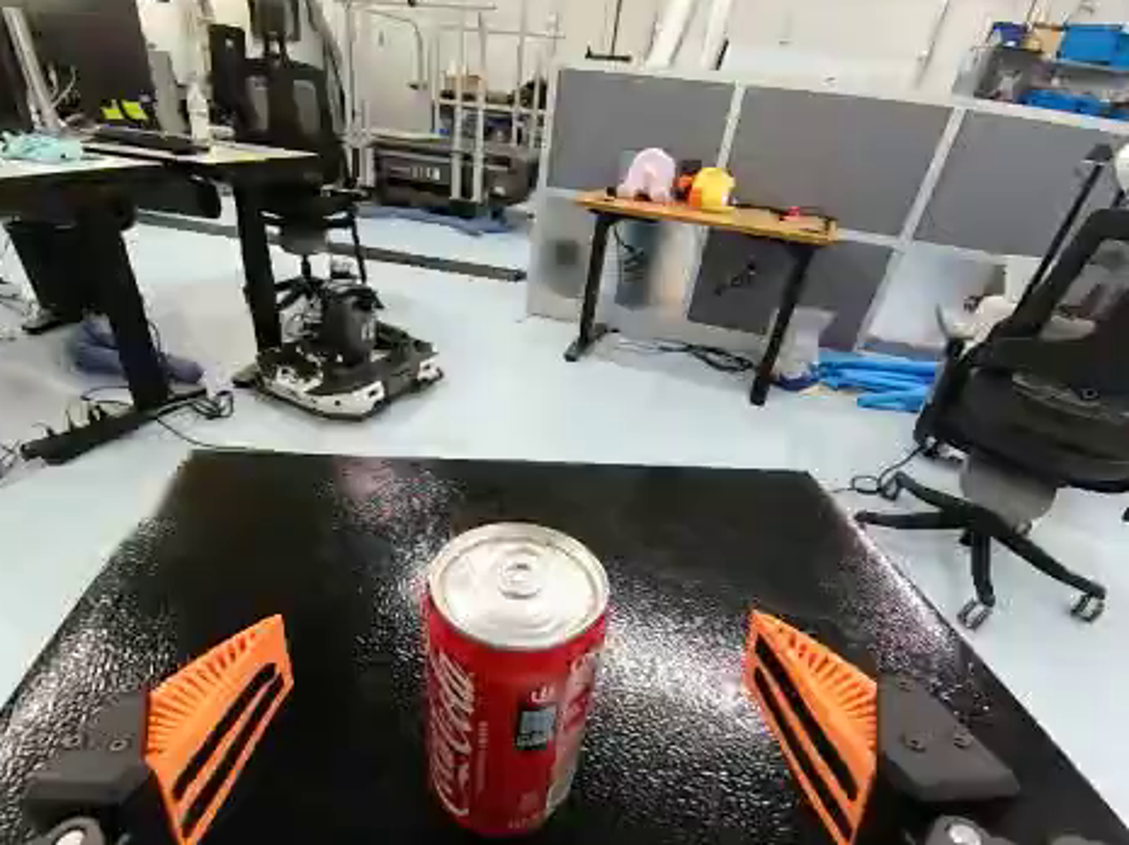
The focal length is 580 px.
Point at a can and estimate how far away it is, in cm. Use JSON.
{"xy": [518, 588], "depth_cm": 17.5}
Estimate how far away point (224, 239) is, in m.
4.12
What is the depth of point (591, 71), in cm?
256.9
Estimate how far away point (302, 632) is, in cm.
28.4
